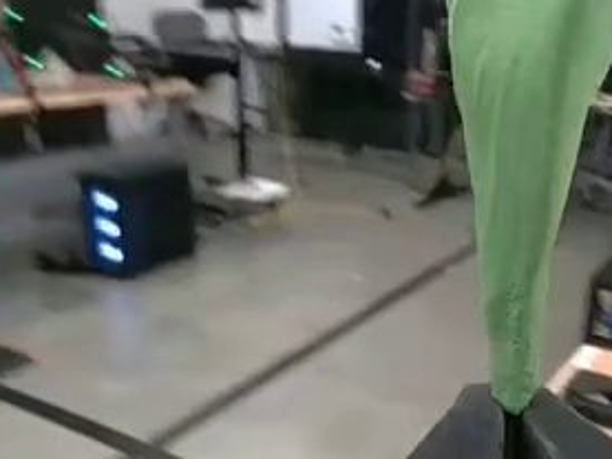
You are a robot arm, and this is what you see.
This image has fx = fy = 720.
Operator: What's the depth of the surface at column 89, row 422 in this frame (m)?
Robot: I'd say 2.398 m.
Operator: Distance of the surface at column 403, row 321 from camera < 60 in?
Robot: No.
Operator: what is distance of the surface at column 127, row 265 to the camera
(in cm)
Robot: About 363.9 cm from the camera.
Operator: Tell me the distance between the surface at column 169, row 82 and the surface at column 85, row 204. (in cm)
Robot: That's roughly 79.0 cm.
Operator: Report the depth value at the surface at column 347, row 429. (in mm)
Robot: I'd say 2293 mm.
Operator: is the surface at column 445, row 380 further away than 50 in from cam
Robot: Yes.
